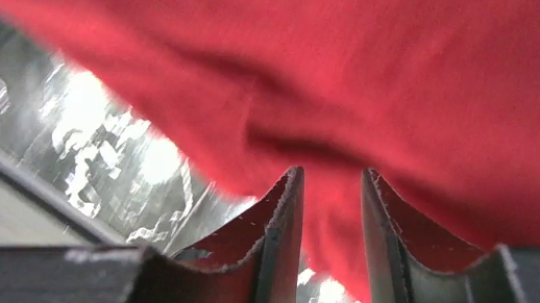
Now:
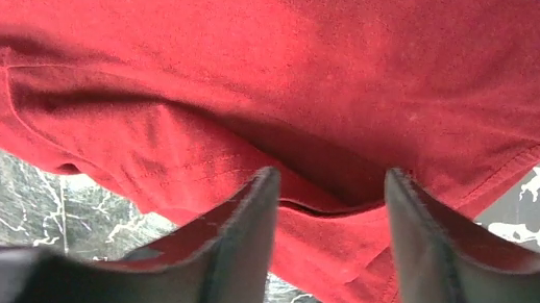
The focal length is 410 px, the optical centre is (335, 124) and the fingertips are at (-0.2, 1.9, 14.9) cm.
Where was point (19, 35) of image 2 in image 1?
[270, 67]
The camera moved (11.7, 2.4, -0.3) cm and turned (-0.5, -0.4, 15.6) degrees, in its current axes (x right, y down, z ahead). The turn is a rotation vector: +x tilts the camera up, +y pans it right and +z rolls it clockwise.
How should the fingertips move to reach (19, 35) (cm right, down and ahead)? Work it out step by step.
Same point in image 1: (270, 67)
Lens distortion: small
With the camera's turn undone = (270, 67) rotated by (0.5, 0.4, -15.6) degrees = (259, 83)
Disparity in x = 259 - 19 = 240 px
Pixels from centre = 259 - 335 = -76 px
Depth = (focal length * move right - pixels from centre * move ahead) / disparity = (410 * 11.7 - (-76) * (-0.3)) / 240 = (4797 - 22.8) / 240 = 4774.2 / 240 = 19.9 cm
Right of the camera: about -15.6 cm
Down from the camera: about -4.4 cm
Offset = (right, down, depth) - fingertips = (-15.6, -4.4, 19.9) - (-0.2, 1.9, 14.9) = (-15.4, -6.3, 5.0) cm
Is that point where the fingertips would close? no
